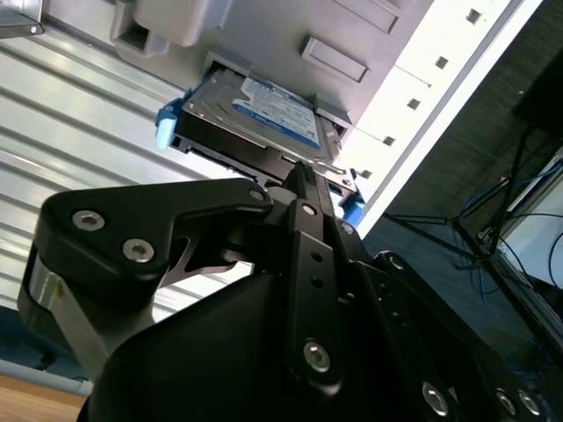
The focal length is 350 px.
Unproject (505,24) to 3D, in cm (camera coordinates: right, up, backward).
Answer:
(18.3, 15.1, -28.1)

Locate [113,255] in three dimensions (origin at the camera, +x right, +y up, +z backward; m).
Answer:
(-0.034, -0.009, -0.070)

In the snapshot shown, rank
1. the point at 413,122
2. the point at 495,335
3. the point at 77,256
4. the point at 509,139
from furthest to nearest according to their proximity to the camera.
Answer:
the point at 495,335, the point at 509,139, the point at 413,122, the point at 77,256

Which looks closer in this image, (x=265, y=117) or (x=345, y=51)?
(x=265, y=117)

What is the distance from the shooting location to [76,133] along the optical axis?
0.335 metres

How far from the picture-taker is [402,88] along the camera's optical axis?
0.309 metres

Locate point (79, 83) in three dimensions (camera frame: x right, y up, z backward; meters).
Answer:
(-0.181, 0.114, -0.311)

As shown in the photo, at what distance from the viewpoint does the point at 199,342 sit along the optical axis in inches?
2.53

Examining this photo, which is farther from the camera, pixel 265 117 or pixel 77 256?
pixel 265 117

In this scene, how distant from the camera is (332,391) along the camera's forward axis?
60mm

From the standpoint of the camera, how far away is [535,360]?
1665 millimetres

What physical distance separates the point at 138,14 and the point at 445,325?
0.175 metres

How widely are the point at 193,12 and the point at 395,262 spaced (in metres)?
0.138

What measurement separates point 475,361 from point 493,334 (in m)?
1.868

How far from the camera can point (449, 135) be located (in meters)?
1.137

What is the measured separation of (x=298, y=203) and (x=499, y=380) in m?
0.073

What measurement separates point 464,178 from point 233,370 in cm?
133.2

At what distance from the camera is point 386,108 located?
1.046 feet

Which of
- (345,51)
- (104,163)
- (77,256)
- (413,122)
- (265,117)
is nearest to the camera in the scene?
(77,256)

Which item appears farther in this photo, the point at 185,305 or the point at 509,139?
the point at 509,139

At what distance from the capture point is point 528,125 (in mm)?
1115

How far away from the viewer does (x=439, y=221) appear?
128.1 centimetres

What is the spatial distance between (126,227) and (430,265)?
4.909 feet
